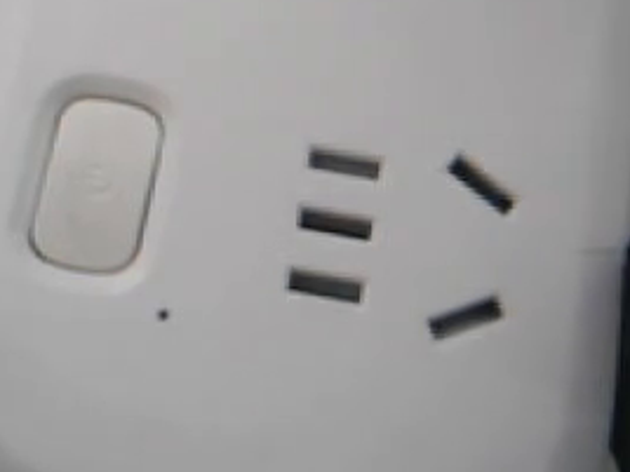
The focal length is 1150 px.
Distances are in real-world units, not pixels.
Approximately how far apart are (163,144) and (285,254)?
0.02m

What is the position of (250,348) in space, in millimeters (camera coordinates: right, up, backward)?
(-6, -11, -113)

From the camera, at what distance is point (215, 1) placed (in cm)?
11.8

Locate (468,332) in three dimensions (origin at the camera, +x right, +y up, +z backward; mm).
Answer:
(15, -9, -115)

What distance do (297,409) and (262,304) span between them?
0.01m

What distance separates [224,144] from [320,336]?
0.069 feet

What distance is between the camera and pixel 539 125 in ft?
0.39

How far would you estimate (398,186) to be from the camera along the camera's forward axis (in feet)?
0.38

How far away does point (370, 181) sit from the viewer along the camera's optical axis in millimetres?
117

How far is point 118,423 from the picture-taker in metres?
0.11

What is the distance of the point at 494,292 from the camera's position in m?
0.12

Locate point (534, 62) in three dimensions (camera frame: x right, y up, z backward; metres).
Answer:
(0.023, 0.018, -0.120)

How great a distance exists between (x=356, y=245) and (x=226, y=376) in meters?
0.02

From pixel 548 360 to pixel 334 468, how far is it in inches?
0.91

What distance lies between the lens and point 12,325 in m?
0.11

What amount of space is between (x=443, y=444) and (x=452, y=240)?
1.9 cm

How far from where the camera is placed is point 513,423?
11.5cm

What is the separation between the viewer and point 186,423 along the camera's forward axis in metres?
0.11
